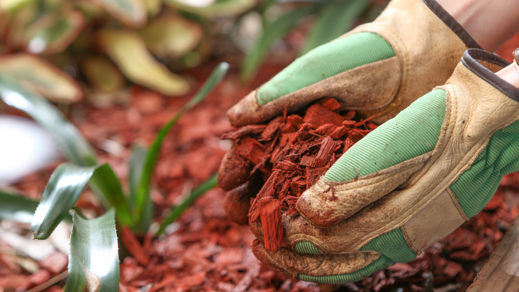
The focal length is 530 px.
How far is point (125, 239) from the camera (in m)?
0.40
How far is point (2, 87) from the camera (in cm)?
42.4
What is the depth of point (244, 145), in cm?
34.6
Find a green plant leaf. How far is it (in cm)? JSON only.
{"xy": [164, 131], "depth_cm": 41.0}
